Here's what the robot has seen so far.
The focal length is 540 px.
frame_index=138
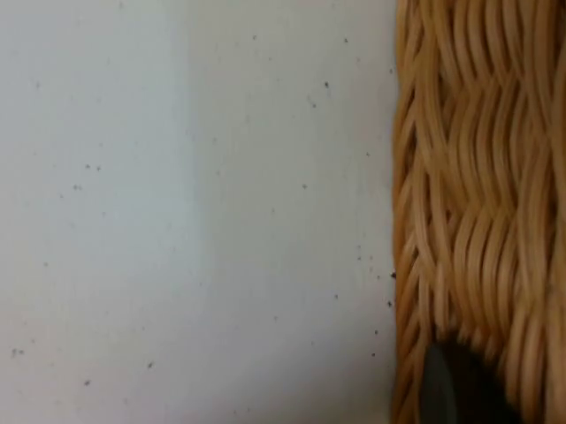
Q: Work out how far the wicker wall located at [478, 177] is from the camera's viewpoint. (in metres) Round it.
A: 0.10
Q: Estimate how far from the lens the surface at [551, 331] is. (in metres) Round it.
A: 0.08
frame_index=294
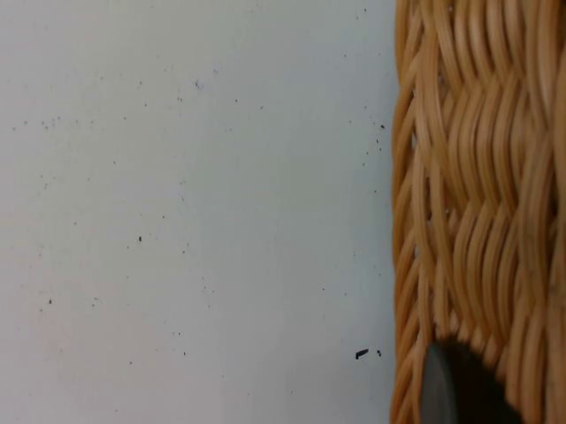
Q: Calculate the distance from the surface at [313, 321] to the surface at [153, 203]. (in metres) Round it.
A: 0.09
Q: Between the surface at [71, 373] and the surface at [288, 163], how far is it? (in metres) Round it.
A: 0.12
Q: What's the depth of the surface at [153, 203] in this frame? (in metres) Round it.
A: 0.20
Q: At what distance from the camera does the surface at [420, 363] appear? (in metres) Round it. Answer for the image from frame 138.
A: 0.12
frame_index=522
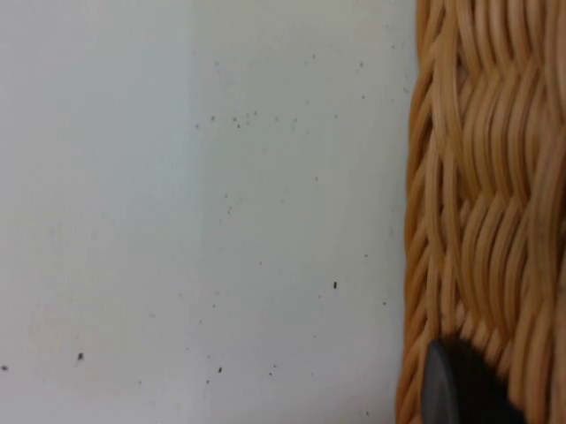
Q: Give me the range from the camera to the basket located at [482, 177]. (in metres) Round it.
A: 0.09
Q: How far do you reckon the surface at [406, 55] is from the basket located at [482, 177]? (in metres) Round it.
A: 0.06
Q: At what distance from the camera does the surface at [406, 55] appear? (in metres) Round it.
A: 0.14
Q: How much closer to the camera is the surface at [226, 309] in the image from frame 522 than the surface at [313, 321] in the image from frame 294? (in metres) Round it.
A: 0.12
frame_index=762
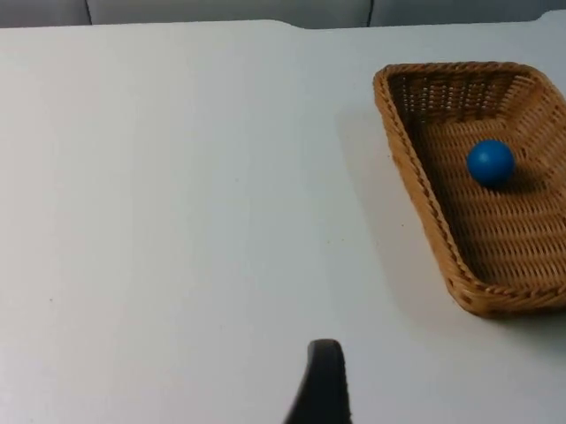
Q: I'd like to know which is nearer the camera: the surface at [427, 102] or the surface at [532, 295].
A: surface at [532, 295]
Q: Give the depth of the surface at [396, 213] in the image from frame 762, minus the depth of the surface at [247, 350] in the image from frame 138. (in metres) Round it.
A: 0.42
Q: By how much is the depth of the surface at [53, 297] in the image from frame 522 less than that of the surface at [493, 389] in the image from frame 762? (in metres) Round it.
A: 0.31
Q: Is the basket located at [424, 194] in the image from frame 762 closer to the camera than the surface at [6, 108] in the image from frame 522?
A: no
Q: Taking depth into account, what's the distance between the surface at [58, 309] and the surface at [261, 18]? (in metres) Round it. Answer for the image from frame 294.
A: 0.14
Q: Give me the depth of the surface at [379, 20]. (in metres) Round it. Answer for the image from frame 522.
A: 0.14
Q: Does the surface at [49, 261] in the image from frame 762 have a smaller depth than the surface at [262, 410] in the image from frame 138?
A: no
